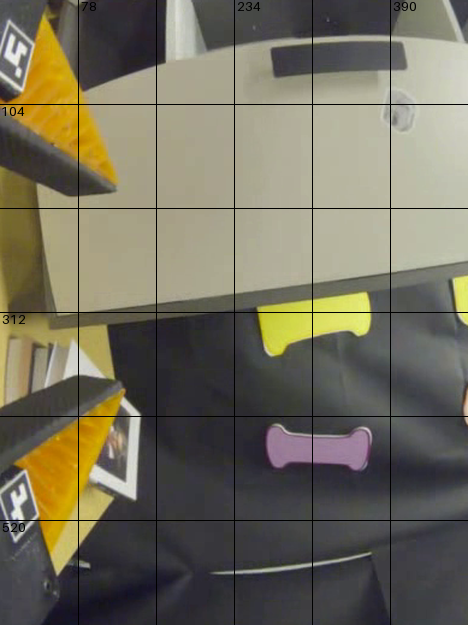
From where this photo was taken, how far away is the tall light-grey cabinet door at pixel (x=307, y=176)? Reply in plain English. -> About 32.9 cm.
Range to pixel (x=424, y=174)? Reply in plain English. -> It's about 31.3 cm away.
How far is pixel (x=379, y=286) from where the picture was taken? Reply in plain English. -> Maybe 34.8 cm.
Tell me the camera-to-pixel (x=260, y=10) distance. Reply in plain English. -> The depth is 53.3 cm.
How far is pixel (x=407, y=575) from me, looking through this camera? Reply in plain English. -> It's roughly 68.0 cm from the lens.
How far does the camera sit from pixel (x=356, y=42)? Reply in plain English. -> Close to 27.4 cm.
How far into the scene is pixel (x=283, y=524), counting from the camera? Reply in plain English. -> Its depth is about 84.8 cm.
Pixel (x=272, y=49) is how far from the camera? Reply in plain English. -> 28.9 cm or so.
